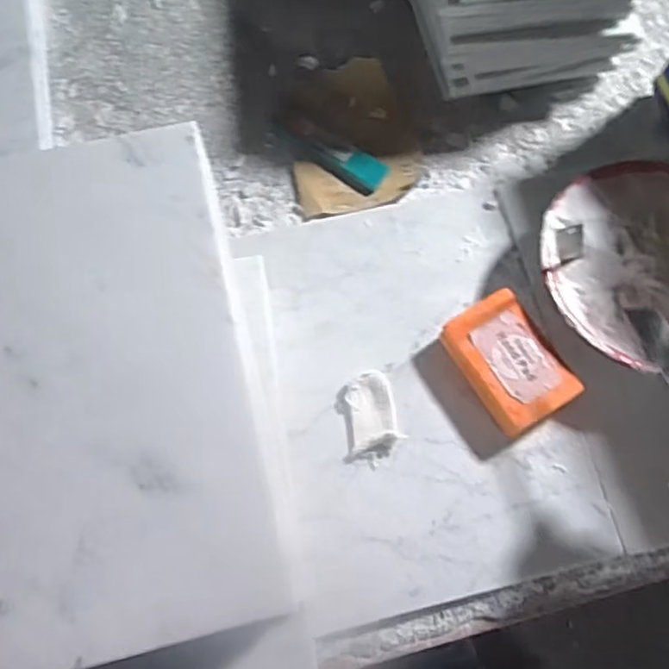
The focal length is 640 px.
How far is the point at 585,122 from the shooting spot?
0.58 meters

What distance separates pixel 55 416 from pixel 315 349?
19.6 centimetres

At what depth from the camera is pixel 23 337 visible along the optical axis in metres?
0.37

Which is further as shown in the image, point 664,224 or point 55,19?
point 55,19

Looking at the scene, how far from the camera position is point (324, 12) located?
2.028ft

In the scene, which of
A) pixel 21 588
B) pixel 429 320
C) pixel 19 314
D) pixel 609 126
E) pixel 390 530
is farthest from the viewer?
pixel 609 126

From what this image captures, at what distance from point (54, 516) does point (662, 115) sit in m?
0.58

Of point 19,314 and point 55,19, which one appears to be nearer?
point 19,314

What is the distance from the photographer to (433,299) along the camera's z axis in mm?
503

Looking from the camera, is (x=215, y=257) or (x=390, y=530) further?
(x=390, y=530)

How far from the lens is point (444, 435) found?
468 millimetres

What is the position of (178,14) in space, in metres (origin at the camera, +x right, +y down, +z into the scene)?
(-0.150, -0.310, 0.619)

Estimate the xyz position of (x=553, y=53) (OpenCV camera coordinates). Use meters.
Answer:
(0.182, -0.234, 0.534)

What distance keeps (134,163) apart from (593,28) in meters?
0.38

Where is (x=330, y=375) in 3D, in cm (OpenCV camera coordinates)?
(-0.3, 3.1, 48.4)

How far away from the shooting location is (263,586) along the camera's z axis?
328mm

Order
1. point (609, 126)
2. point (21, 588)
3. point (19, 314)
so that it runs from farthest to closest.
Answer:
1. point (609, 126)
2. point (19, 314)
3. point (21, 588)

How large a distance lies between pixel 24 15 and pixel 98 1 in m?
0.08

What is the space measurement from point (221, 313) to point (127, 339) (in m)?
0.06

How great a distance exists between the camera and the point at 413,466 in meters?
0.46

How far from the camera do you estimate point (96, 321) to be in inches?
14.68

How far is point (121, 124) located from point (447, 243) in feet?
1.01

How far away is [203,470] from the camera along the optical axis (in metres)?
0.35
